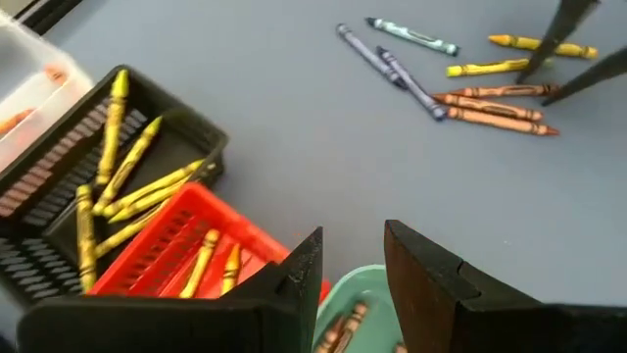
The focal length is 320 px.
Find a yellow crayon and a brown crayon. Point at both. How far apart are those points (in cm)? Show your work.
Yellow crayon: at (212, 235), depth ≈ 23.4 cm
Brown crayon: at (502, 109), depth ≈ 26.6 cm
Offset across the image ≈ 25.5 cm
Depth offset = 26.6 − 23.4 = 3.2 cm
Distance = √(offset across the image² + depth offset²) = √(25.5² + 3.2²) = 25.7 cm
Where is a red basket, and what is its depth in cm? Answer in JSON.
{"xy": [149, 273], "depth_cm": 20.9}
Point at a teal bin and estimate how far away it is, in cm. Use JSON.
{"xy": [370, 276], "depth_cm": 18.6}
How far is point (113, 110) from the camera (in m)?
0.238
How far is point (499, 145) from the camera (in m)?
0.261
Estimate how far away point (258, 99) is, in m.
0.284
